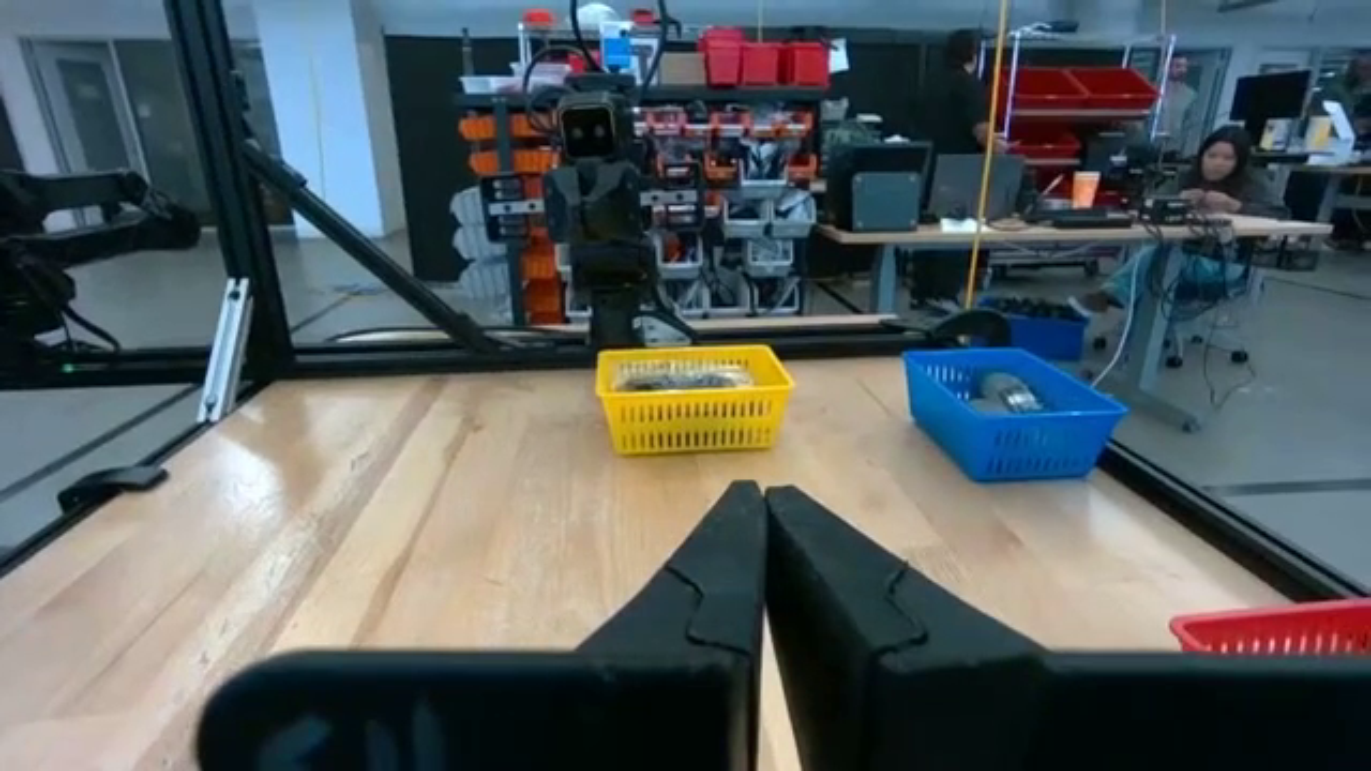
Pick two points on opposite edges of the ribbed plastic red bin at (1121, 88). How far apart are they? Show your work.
True size ~ 35.7 cm
Edges: (1084, 87), (1157, 90)
Size in the image = sqrt((1157 - 1084)**2 + (90 - 87)**2) = 73 px
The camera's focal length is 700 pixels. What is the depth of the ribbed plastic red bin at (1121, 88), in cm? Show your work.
Depth = focal length * true size / size in the image = 700 * 35.7 / 73 = 342.3 cm
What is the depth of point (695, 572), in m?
0.075
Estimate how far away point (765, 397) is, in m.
0.552
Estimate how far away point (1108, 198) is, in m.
2.533
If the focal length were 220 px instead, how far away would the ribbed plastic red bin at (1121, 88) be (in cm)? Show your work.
Depth = focal length * true size / size in the image = 220 * 35.7 / 73 = 107.6 cm
